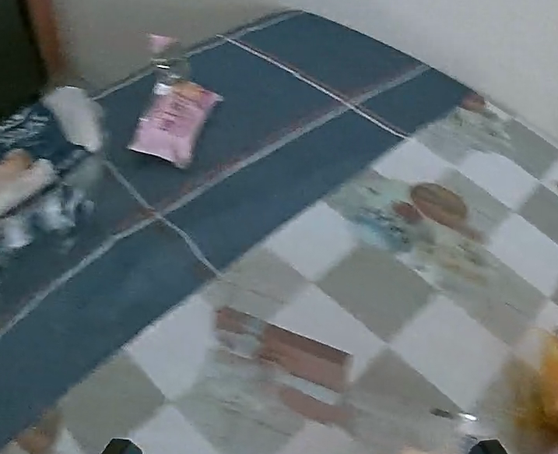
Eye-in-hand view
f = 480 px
> How far away from the viewer does the point at (89, 7) sit?
It's roughly 1082mm from the lens.
> Which has the lower depth value, the point at (407, 17) or the point at (124, 332)?
The point at (124, 332) is the nearer one.
> How much further from the lens than the point at (8, 233) is the point at (338, 71)?
The point at (338, 71) is 230mm farther back.
> Which lies at a shorter distance from the camera: the point at (540, 248) or the point at (39, 434)?
The point at (39, 434) sits closer.
> What's the straight distance from the point at (124, 332) over to the point at (540, 248)?
Straight line: 326mm.
> Report the point-to-point distance between the point at (39, 434) and the point at (8, 233).
About 131mm, straight-line.
